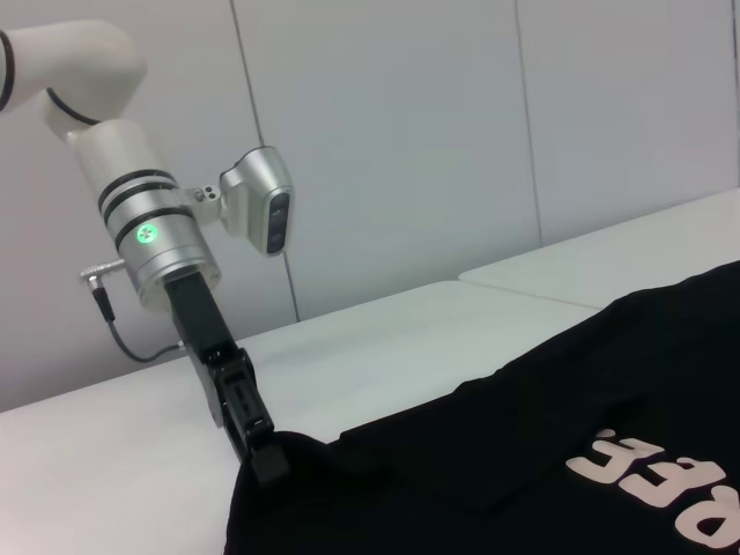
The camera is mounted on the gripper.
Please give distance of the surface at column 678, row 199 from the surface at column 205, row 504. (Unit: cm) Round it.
It's about 96cm.

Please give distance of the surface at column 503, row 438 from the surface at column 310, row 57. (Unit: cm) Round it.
It's about 58cm.

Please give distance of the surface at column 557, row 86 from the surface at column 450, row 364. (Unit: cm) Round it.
It's about 57cm.

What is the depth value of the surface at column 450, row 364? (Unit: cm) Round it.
It's roughly 62cm from the lens.

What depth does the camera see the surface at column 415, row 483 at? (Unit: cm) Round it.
Depth: 43cm.

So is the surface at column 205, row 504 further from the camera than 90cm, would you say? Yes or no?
no

